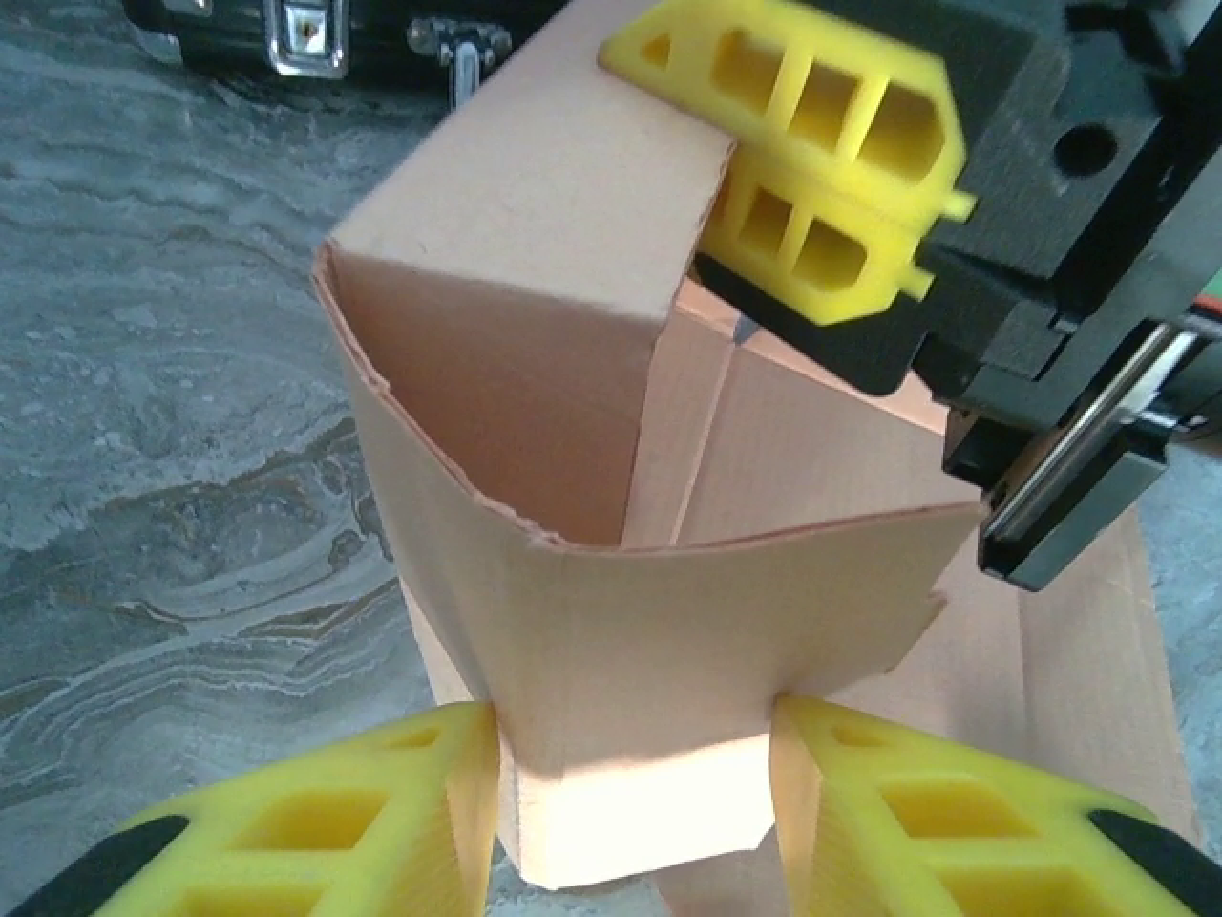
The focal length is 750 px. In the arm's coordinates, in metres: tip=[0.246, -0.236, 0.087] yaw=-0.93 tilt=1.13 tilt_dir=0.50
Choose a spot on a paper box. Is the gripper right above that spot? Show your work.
Paper box: pixel (631, 574)
Where the gripper would land: (630, 741)
Error right in the picture ≈ -0.011 m
Error up in the picture ≈ 0.003 m
Picture right, in the arm's axes = (cos(yaw), sin(yaw)) = (cos(-0.93), sin(-0.93)) = (0.598, -0.802)
Picture up, in the arm's axes = (-sin(yaw), cos(yaw)) = (0.802, 0.598)
Move = error right * picture right + error up * picture up = -0.011 * (0.598, -0.802) + 0.003 * (0.802, 0.598) = (-0.004, 0.011) m
New position = tip + move = (0.246, -0.236) + (-0.004, 0.011) = (0.242, -0.225) m
Distance to move = sqrt((-0.004)^2 + 0.011^2) = 0.012 m
Lined up (within 0.02 m)? 0.012 < 0.02, so yes
